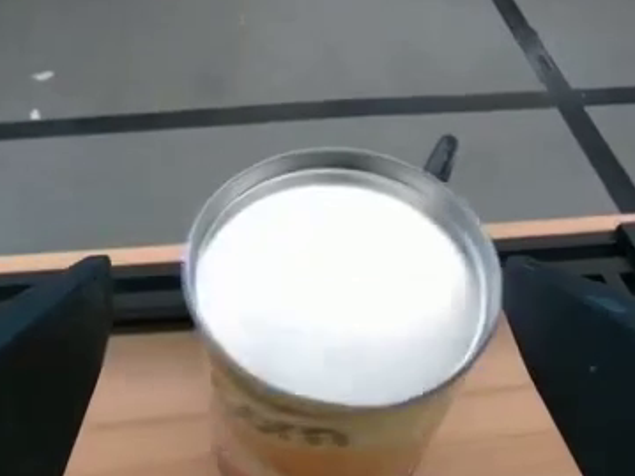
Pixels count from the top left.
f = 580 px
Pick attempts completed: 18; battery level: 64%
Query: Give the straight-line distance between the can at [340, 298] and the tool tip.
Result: Roughly 1.9 cm.
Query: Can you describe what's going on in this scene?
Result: A round container with a shiny metal rim and a bright white top sits between two dark gripper fingers. Beneath it is a light wood-toned surface with a black strip running across it. Beyond that is a grey area crossed by dark lines.
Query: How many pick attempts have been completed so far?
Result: 18 pick attempts
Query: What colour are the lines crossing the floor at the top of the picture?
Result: Black
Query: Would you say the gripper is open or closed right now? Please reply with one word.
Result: Open
